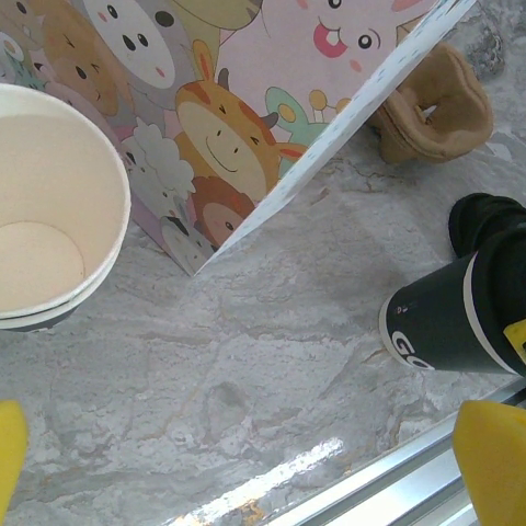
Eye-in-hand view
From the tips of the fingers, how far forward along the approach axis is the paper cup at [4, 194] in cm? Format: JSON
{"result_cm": 13.9}
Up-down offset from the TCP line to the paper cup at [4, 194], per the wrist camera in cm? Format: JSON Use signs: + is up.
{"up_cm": 1.0}
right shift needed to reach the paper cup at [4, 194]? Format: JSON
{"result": false}
